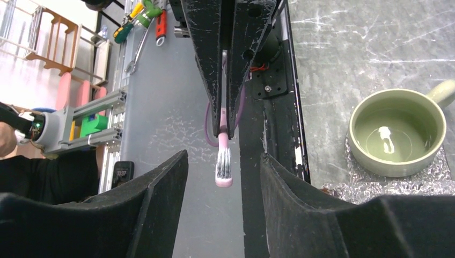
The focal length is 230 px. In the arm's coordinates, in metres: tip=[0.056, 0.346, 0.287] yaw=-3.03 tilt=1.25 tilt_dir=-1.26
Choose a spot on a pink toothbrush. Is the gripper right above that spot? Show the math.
Pink toothbrush: at (223, 177)
Going straight down, the gripper lands at: (317, 186)
Error right in the image ≈ 0.009 m (measured in the arm's xy plane; from this camera angle, the point appears left of the landing spot)
Error up in the image ≈ -0.015 m (measured in the arm's xy plane; from this camera angle, the point appears above the landing spot)
Image right, in the arm's axes = (cos(yaw), sin(yaw)) = (cos(-3.03), sin(-3.03)) = (-0.994, -0.111)
Image up, in the arm's axes = (-sin(yaw), cos(yaw)) = (0.111, -0.994)
Move = error right × image right + error up × image up = 0.009 × (-0.994, -0.111) + (-0.015) × (0.111, -0.994) = (-0.011, 0.014) m
Target = tip + move = (0.056, 0.346) + (-0.011, 0.014) = (0.045, 0.360) m
Distance to move = √((-0.011)² + 0.014²) = 0.018 m
Lined up (within 0.02 m)? 0.018 < 0.02, so yes
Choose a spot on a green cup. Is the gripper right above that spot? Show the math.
Green cup: at (397, 123)
Going straight down, the gripper lands at: (317, 186)
Error right in the image ≈ 0.122 m
Error up in the image ≈ 0.082 m
Image right, in the arm's axes = (cos(yaw), sin(yaw)) = (cos(-3.03), sin(-3.03)) = (-0.994, -0.111)
Image up, in the arm's axes = (-sin(yaw), cos(yaw)) = (0.111, -0.994)
Move = error right × image right + error up × image up = 0.122 × (-0.994, -0.111) + 0.082 × (0.111, -0.994) = (-0.112, -0.095) m
Target = tip + move = (0.056, 0.346) + (-0.112, -0.095) = (-0.056, 0.251) m
Distance to move = √((-0.112)² + (-0.095)²) = 0.147 m
Lined up (within 0.02 m)? 0.147 ≥ 0.02, so no
